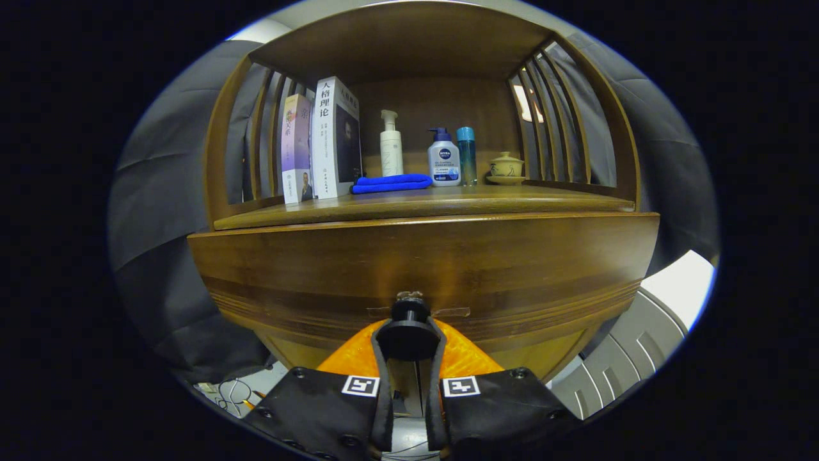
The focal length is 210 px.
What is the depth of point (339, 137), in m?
0.302
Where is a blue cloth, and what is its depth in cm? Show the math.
Location: (402, 181)
Opposite edges: (352, 186), (431, 180)
Apparent span = √((431 − 352)² + (186 − 180)²) = 79 px
Actual span ≈ 13.2 cm
Distance from the camera = focal length × actual span ÷ apparent span = 210 × 13.2 ÷ 79 = 35.1 cm
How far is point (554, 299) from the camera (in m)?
0.150
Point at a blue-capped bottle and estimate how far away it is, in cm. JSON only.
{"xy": [464, 132], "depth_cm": 35.0}
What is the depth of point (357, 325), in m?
0.165
